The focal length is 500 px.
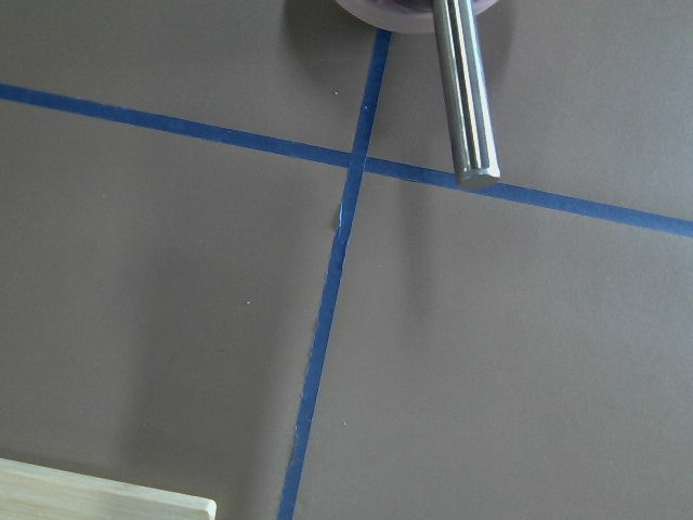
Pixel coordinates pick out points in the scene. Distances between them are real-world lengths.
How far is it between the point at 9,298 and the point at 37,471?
112 millimetres

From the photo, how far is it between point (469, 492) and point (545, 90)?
26.6 centimetres

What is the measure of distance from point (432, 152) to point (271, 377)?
18.0cm

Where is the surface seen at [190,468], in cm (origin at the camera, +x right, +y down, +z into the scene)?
(-10.2, 13.6, 32.4)

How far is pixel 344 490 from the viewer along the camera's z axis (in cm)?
32.4

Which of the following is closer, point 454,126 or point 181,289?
point 454,126

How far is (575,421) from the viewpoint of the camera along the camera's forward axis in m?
0.325

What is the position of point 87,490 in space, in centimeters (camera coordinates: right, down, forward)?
(-16.3, 14.5, 31.2)

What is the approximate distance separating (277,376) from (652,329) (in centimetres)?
24.6

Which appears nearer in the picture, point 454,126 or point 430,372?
point 454,126

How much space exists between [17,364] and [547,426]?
1.137 feet

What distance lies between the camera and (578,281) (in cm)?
32.5

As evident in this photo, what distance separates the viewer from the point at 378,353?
0.325 meters

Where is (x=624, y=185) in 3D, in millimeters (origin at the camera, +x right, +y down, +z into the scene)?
(180, -47, 326)

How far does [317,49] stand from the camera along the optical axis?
1.069 feet

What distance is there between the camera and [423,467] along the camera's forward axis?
0.324 meters

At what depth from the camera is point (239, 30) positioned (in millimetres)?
326

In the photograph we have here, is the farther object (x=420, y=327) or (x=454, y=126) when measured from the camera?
(x=420, y=327)

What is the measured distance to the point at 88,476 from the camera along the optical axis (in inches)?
12.73

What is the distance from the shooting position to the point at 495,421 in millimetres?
325

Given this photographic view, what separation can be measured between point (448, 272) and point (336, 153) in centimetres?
10.7
